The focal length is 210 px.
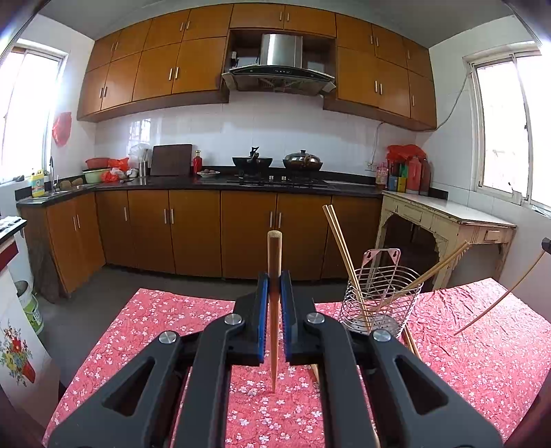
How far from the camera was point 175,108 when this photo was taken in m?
1.615

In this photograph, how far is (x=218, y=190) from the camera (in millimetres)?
1313

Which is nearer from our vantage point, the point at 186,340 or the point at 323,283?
the point at 186,340

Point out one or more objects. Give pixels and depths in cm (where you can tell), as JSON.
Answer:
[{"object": "red floral tablecloth", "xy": [155, 331]}, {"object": "stove counter", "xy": [277, 184], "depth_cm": 139.5}, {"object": "wire utensil holder", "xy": [381, 303]}, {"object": "wooden chopstick", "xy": [274, 252], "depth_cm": 10.4}]

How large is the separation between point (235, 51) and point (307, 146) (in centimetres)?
116.5

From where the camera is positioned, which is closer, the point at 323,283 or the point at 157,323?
the point at 157,323

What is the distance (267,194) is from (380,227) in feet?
2.712

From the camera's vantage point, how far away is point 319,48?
1.407 metres

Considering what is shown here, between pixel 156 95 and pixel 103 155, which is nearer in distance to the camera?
pixel 156 95

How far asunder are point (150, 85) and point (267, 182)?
127.7 cm

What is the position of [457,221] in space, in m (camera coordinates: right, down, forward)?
(0.770, -0.012, 0.653)

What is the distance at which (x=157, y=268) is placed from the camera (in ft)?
4.763

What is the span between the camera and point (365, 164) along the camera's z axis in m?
1.864

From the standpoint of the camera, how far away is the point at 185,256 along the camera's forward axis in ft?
4.703

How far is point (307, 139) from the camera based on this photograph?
1777mm

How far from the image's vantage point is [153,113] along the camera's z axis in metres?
1.605

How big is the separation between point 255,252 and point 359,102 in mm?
1389

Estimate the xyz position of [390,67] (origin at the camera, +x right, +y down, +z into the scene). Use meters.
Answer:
(1.006, -1.362, 1.266)
